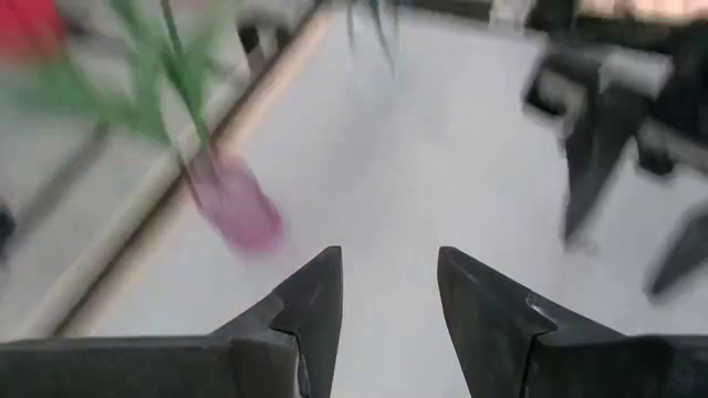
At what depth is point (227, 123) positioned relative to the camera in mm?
507

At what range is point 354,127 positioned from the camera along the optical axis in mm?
491

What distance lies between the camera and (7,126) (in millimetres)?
1867

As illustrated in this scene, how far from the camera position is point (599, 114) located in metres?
0.193

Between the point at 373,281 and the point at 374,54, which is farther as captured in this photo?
the point at 374,54

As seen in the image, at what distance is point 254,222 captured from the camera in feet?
1.160

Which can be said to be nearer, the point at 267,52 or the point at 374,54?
the point at 374,54

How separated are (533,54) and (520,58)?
19 mm

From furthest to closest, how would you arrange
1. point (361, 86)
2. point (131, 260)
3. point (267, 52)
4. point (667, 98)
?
1. point (267, 52)
2. point (361, 86)
3. point (131, 260)
4. point (667, 98)

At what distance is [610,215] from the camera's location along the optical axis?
15.11 inches

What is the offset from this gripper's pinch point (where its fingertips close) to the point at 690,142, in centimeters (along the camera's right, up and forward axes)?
(16.7, 5.1, 7.9)

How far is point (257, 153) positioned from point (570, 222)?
39.3cm

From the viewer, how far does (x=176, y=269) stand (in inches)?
16.13

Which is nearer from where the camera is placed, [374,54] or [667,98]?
[667,98]

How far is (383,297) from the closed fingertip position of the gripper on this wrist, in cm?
26.9

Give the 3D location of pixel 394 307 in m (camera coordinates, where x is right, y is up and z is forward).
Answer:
(0.037, -0.106, 0.360)

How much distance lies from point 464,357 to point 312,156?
408 mm

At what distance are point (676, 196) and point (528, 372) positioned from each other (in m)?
0.456

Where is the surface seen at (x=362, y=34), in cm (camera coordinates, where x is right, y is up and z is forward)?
(0.6, 20.3, 43.3)

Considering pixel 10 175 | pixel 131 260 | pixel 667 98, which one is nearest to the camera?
pixel 667 98

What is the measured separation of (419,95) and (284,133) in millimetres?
197

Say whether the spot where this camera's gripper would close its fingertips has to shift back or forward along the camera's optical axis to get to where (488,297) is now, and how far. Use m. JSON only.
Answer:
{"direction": "back", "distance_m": 0.036}

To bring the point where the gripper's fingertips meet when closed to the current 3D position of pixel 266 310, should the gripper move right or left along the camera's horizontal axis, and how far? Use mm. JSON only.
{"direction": "left", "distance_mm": 27}

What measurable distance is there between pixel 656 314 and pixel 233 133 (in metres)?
0.526

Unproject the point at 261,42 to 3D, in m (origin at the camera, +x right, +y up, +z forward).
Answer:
(-0.158, 0.263, 0.585)

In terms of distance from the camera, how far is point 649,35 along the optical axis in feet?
1.605

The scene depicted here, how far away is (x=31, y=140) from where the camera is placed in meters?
1.798
